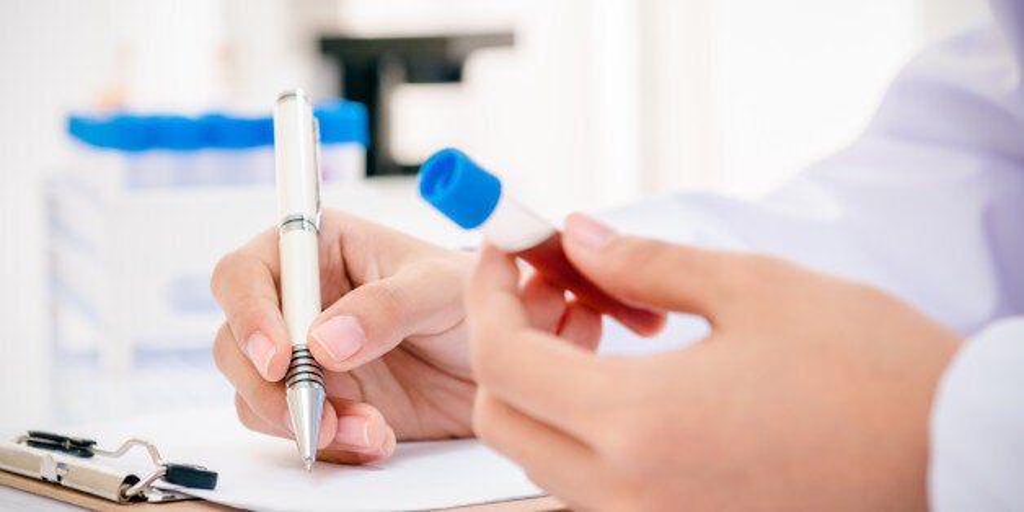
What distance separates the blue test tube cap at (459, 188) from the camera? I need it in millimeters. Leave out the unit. 473
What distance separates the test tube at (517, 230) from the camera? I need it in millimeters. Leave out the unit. 494
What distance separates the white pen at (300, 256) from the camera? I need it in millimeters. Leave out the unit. 642
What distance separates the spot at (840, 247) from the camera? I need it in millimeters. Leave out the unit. 695
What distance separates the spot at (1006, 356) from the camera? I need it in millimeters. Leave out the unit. 446
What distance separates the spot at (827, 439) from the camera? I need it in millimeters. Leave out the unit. 450
